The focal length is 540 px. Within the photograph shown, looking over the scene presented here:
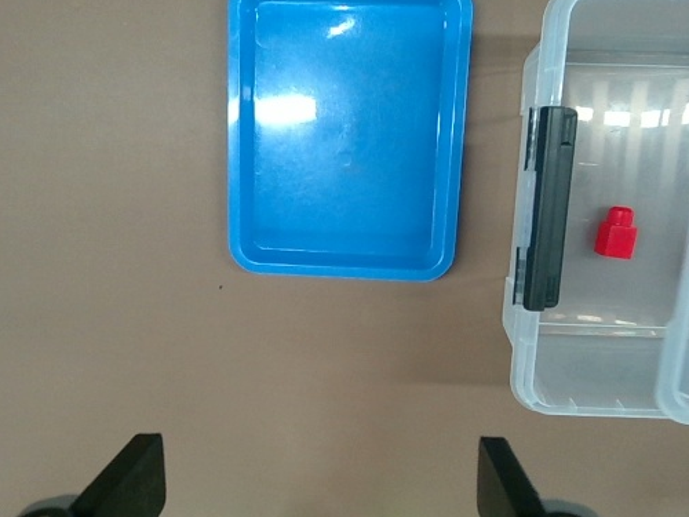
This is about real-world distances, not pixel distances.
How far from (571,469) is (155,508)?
0.679 meters

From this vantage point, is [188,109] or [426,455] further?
[426,455]

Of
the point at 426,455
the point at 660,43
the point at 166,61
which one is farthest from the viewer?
the point at 426,455

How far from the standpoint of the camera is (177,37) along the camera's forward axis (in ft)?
2.012

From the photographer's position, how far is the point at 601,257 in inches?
24.94

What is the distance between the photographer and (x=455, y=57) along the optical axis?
0.581 meters

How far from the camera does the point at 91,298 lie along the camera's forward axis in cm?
67.8

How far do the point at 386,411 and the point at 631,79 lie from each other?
49.1cm

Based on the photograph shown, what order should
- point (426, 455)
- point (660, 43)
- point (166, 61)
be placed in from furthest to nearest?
point (426, 455), point (166, 61), point (660, 43)

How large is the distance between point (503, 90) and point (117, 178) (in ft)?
1.528

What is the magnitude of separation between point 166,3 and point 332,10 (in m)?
0.189

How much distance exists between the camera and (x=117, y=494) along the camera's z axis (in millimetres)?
123

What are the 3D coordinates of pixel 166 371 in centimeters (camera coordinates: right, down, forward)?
(-23.1, 14.6, 69.1)

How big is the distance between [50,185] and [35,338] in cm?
20.1

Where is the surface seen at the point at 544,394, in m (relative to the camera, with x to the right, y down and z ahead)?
(0.193, 0.132, 0.508)

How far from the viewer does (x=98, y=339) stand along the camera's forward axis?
68.8cm

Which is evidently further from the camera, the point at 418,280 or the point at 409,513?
the point at 409,513

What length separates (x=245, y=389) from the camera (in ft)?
2.266

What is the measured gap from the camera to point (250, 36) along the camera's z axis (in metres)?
0.598

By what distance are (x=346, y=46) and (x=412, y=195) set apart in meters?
0.184

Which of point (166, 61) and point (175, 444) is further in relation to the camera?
point (175, 444)

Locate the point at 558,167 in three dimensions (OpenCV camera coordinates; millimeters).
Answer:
(183, -78, 452)

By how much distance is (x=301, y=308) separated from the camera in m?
0.666
